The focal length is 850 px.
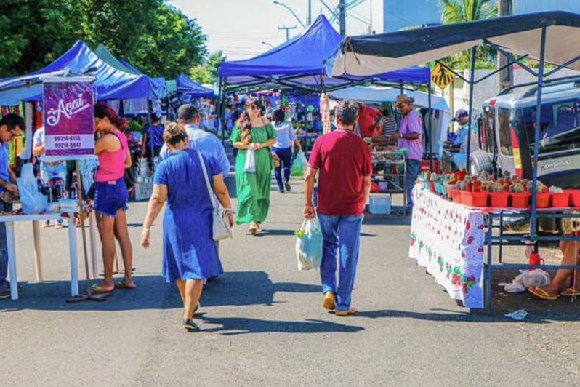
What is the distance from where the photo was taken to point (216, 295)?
8.47 metres

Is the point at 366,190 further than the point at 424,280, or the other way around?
the point at 424,280

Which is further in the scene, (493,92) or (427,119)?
(493,92)

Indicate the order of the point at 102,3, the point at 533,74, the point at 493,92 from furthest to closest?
the point at 493,92 > the point at 102,3 > the point at 533,74

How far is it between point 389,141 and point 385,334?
8.34 metres

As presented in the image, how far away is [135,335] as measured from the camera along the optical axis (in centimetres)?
695

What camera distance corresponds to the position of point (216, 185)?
7100 mm

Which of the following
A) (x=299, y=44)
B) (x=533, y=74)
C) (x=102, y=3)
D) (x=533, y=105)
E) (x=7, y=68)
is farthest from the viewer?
(x=102, y=3)

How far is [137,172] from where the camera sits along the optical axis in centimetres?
1828

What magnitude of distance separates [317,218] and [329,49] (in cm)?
1032

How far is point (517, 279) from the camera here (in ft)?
27.7

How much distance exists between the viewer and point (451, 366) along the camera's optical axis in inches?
234

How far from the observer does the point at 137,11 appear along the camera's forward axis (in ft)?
96.3

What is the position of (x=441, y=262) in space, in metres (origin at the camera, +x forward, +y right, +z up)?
(8.16, 1.46, -0.66)

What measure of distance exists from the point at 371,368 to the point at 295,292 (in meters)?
2.66

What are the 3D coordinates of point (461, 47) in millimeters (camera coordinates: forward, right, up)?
(9219, 1859, 1583)

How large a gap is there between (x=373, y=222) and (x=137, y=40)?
1816cm

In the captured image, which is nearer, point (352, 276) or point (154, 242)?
point (352, 276)

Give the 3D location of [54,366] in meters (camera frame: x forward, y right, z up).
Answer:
(6.16, -1.70, -1.25)

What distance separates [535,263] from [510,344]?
1.66 meters

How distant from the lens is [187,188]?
22.9 feet

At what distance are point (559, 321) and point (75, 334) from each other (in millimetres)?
4078

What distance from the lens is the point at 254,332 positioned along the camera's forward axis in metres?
7.04
